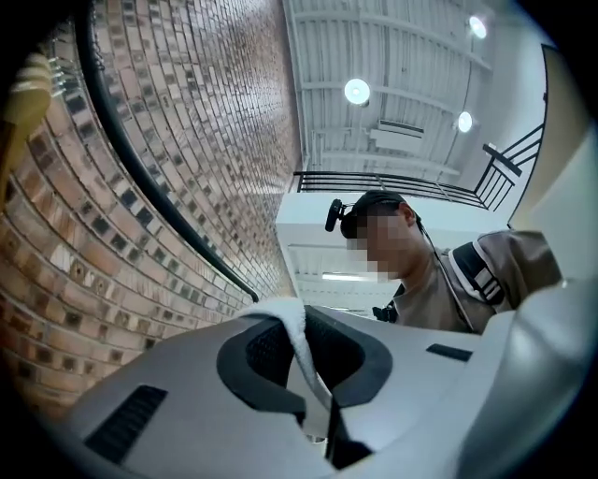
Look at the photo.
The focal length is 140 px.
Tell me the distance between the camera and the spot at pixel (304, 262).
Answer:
124.3 in.
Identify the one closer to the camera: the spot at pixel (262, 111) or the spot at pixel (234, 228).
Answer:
The spot at pixel (234, 228).
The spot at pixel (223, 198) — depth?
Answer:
28.2 in.
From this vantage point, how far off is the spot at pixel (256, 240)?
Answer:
46.2 in.
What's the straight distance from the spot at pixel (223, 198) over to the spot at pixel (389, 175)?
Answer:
118.6 in.
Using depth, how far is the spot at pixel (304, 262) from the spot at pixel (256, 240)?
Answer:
83.2 in.
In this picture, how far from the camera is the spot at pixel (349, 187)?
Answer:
93.0 in.
